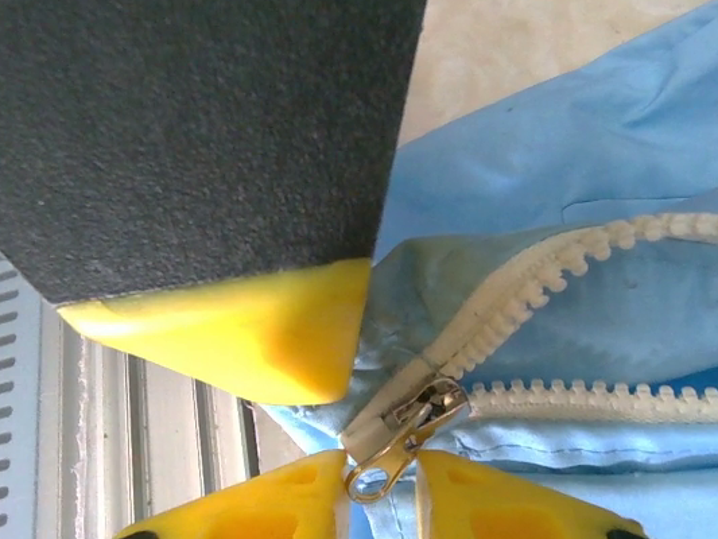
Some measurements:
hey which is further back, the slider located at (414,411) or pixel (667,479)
Pixel (667,479)

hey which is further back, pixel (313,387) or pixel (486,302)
Pixel (486,302)

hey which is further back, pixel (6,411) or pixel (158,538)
Pixel (6,411)

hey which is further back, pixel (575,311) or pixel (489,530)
Pixel (575,311)

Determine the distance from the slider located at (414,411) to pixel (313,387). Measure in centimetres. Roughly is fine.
Roughly 3 centimetres

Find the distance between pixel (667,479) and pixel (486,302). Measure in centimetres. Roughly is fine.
Roughly 8 centimetres

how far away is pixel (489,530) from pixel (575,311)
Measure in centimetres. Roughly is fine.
Roughly 8 centimetres

